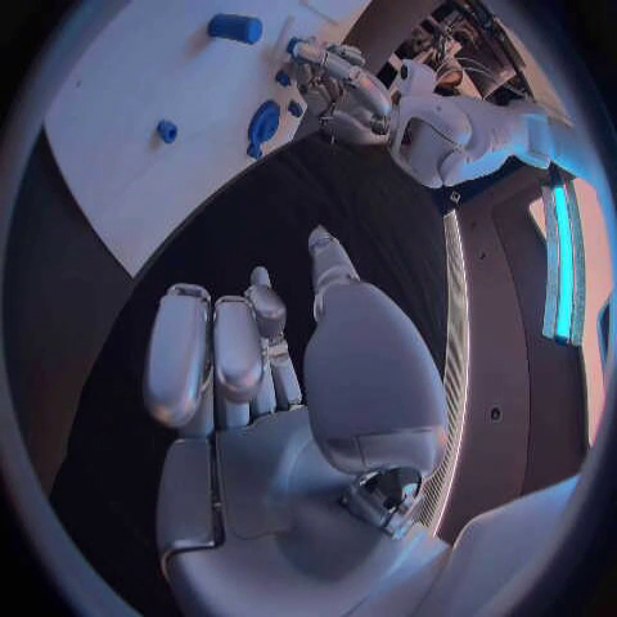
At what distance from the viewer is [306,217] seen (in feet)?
2.379

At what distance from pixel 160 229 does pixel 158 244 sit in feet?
0.077

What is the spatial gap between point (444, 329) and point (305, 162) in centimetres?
153.3

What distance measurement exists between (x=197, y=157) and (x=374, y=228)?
101.7 centimetres

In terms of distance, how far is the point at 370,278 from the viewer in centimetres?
86.1

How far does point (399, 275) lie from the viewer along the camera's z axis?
100.0 centimetres

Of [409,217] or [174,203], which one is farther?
[409,217]

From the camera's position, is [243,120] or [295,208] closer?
[243,120]

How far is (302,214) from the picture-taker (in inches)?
28.31

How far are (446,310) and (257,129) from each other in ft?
6.078

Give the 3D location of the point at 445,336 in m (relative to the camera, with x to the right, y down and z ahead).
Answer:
(1.271, 0.214, 1.233)

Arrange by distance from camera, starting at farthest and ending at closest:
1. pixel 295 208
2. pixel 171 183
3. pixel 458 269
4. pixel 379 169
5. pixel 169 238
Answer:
pixel 458 269 → pixel 379 169 → pixel 295 208 → pixel 169 238 → pixel 171 183

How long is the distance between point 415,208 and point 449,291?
30.51 inches

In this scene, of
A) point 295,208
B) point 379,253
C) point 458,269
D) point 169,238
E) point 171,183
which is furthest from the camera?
point 458,269

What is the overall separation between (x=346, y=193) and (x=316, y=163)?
21.7 centimetres

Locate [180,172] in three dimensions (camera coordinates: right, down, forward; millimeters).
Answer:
(-140, -122, 144)

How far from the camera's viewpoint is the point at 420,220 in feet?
4.591

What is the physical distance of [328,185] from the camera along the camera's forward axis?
2.758ft

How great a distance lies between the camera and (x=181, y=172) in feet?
0.478

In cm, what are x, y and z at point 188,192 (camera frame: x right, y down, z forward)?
(-15.2, -12.1, 17.8)

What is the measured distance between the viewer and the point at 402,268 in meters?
1.037

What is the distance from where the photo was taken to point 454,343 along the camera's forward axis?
1.240 meters

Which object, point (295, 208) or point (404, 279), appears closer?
point (295, 208)
